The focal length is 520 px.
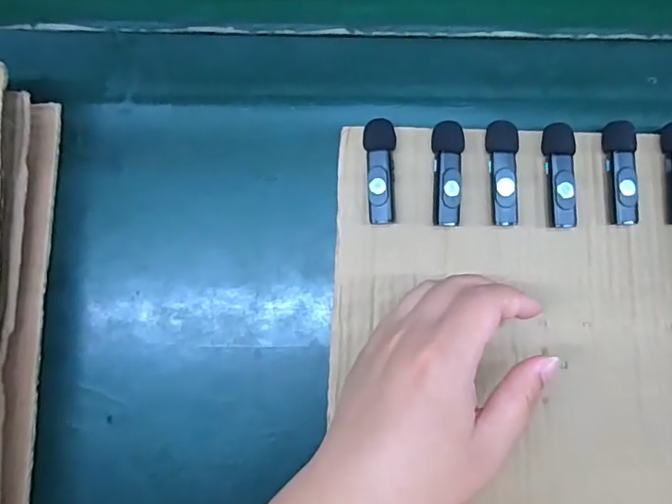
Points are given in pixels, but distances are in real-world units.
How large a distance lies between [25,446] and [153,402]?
0.071 meters

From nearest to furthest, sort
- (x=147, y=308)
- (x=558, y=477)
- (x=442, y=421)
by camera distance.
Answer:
(x=442, y=421) → (x=558, y=477) → (x=147, y=308)

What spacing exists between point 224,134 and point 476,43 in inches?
7.01

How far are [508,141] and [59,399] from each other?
0.308 meters

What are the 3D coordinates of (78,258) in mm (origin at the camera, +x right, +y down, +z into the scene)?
(-156, 2, 340)

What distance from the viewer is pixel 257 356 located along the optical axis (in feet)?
1.066

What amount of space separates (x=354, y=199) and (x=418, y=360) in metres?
0.128

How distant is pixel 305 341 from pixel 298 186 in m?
0.095

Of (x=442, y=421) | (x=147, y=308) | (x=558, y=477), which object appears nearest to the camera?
(x=442, y=421)

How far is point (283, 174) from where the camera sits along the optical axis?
0.330m

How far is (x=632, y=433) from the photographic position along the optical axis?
29.6cm

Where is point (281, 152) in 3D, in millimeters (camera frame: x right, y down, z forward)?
(-33, -65, 330)

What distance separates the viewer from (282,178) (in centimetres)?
33.0

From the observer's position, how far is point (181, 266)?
0.336m

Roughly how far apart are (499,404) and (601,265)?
129mm

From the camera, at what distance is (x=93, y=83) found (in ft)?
1.121

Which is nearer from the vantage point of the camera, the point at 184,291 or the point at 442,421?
the point at 442,421

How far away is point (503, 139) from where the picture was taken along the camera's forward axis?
30.5 centimetres

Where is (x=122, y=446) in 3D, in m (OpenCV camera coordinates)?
(-0.120, 0.109, 0.326)

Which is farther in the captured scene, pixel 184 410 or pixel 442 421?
pixel 184 410

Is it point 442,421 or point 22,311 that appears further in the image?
point 22,311

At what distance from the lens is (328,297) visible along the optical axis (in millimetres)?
324

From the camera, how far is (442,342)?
0.227 meters
